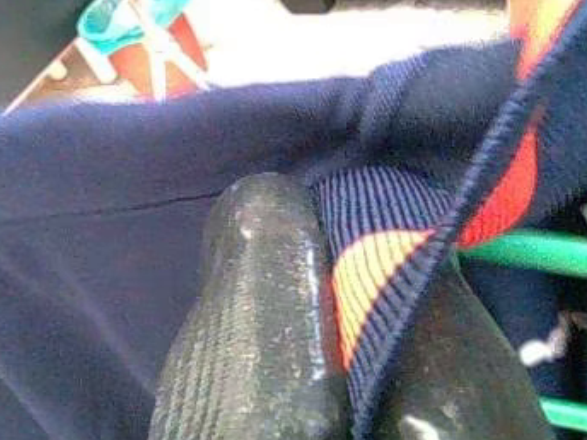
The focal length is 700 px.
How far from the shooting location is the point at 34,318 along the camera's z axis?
0.433 ft

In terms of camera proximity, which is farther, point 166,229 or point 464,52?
point 166,229

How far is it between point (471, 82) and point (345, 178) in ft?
0.061

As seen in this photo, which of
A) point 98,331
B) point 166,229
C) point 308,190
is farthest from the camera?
point 98,331

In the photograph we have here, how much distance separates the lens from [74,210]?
0.352ft

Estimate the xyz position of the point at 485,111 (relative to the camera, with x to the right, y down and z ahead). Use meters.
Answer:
(0.021, -0.012, 0.077)

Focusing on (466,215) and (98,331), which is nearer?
(466,215)

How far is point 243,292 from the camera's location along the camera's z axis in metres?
0.063

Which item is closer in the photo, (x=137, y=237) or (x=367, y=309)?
(x=367, y=309)

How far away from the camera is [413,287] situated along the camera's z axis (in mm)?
62

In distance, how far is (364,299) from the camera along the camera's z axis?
6.4cm

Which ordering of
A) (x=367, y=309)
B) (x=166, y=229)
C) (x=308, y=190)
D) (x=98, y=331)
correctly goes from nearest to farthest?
(x=367, y=309) < (x=308, y=190) < (x=166, y=229) < (x=98, y=331)

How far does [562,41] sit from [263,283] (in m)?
0.039

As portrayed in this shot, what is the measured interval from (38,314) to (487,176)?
9.8cm

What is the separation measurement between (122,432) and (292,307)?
100mm

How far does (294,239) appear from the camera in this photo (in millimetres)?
70

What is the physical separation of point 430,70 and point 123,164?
0.148 feet

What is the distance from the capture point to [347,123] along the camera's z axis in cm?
8.5

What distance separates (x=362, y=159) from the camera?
0.285 feet

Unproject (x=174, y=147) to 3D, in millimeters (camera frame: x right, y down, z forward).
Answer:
(-16, -10, 95)

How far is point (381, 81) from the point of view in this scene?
0.083 m

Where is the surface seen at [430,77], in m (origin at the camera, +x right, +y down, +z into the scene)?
(0.016, -0.017, 0.080)
